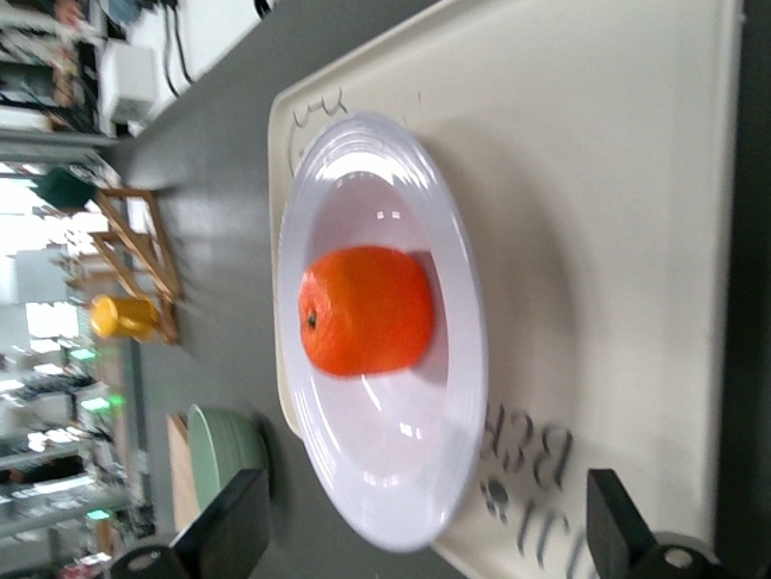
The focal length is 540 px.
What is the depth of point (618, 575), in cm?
11.7
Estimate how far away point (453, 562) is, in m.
0.274
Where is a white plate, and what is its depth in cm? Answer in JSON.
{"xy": [390, 438], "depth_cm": 32.0}
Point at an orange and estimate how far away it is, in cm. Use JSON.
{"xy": [366, 302], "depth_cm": 25.0}
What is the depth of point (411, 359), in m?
0.276
